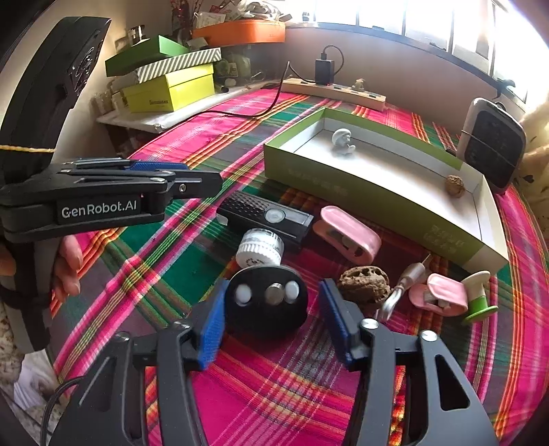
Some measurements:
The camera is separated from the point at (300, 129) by 0.215 m.
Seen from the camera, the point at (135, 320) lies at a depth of 0.114 m.
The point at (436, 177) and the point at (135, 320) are 0.341 m apart.
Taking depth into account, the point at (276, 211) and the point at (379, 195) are 0.077 m apart.
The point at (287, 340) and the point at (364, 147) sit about 0.241 m from each other.
